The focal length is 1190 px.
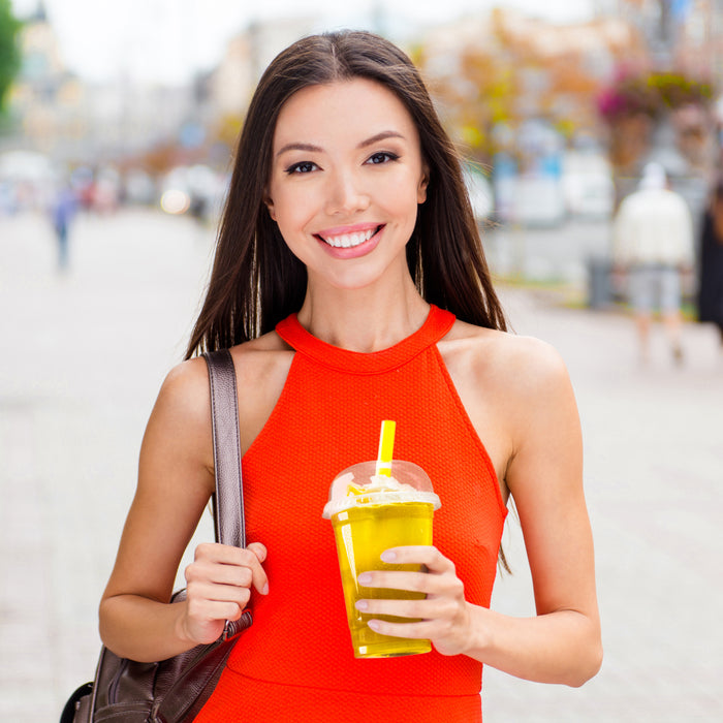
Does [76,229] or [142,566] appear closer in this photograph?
[142,566]

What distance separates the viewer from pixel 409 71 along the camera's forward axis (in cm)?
185

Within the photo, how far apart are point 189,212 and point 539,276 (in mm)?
32810

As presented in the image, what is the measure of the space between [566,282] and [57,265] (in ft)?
38.9

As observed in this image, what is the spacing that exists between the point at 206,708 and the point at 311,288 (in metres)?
0.69

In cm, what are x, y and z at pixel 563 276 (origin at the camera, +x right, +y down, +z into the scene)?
(360, -152, 2130)

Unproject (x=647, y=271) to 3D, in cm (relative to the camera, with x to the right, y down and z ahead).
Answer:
(277, -88, 1159)

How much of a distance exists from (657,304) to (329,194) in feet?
33.4

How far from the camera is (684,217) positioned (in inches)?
452

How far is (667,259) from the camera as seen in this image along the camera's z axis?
37.6 feet

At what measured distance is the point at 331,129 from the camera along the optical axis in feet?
5.85

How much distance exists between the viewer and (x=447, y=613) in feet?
4.83

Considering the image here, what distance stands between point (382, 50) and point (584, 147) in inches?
1873

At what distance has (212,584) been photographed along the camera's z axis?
1.61m

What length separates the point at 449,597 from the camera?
1.47 metres

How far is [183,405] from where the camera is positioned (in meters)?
1.82

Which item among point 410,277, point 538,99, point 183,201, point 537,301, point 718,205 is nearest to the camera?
point 410,277

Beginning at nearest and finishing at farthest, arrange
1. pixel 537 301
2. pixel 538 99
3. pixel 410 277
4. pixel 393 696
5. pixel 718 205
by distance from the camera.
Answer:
pixel 393 696 → pixel 410 277 → pixel 718 205 → pixel 537 301 → pixel 538 99

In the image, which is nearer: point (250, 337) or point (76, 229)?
point (250, 337)

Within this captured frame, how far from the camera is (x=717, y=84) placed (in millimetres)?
18422

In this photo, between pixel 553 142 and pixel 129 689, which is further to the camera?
pixel 553 142

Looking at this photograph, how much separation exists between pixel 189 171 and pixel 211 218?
2888cm

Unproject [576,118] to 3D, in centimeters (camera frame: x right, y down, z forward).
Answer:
(543, -614, 3014)
